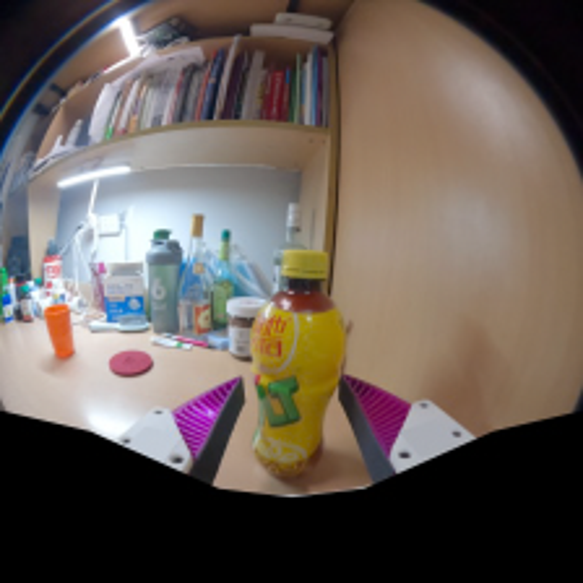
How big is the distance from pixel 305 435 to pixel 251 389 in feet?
0.644

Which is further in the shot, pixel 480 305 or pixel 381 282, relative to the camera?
pixel 381 282

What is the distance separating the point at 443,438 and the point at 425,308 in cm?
15.7

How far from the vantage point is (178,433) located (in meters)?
0.074

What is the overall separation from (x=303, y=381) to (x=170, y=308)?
0.442 metres

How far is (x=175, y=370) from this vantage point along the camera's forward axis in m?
0.338

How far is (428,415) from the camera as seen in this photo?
79 millimetres

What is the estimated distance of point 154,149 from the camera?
39.1 cm

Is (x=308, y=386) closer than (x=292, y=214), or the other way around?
(x=308, y=386)

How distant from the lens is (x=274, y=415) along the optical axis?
0.140m

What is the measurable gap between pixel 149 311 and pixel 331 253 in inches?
19.57

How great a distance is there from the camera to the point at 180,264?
1.575ft

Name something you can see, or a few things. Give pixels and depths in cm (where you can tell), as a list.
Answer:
- orange cup [58,329]
- desk [79,391]
- jar [245,324]
- yellow bottle [295,365]: 12.9 cm

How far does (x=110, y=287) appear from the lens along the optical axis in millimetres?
454

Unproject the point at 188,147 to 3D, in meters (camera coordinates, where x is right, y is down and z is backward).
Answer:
(-0.249, -0.342, -0.419)

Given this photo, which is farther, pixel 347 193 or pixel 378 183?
pixel 347 193

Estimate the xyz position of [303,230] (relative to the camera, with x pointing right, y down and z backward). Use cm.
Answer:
(2.7, -15.9, -58.9)

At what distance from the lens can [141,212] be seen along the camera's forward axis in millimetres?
659
